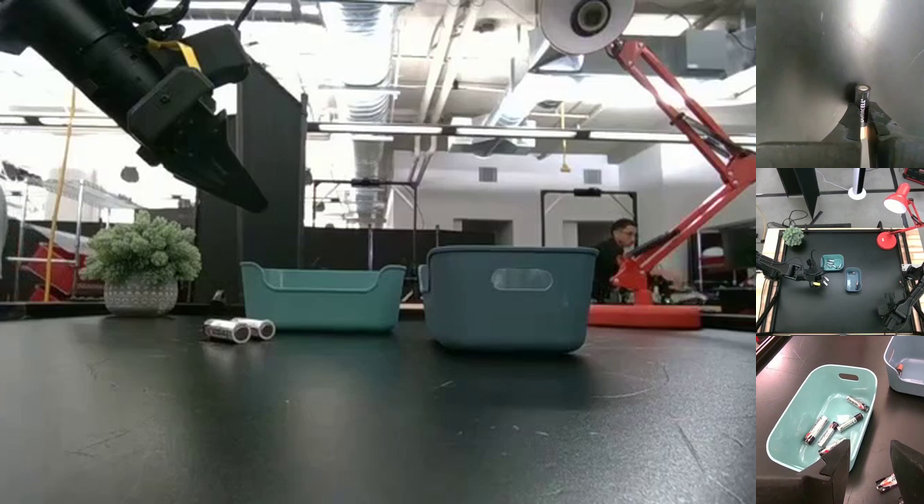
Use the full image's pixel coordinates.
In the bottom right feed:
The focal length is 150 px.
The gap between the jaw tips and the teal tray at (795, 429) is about 139 mm.
